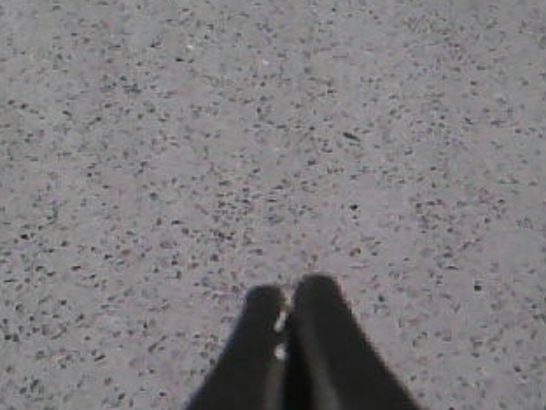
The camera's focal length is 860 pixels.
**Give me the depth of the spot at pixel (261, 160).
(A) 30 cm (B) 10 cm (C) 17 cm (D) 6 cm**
(A)

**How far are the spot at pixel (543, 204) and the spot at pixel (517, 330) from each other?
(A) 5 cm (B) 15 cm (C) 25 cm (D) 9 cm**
(A)

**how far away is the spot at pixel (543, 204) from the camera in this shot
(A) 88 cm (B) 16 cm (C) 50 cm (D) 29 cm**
(D)

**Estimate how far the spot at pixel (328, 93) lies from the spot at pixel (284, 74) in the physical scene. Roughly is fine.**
2 cm

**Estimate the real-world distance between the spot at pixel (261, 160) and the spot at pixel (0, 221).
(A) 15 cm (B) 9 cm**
(B)

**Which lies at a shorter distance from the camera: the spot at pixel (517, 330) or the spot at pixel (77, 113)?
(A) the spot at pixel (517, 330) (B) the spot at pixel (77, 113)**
(A)

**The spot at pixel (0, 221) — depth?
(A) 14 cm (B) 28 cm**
(B)

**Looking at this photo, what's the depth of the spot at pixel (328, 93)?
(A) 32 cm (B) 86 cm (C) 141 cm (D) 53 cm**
(A)

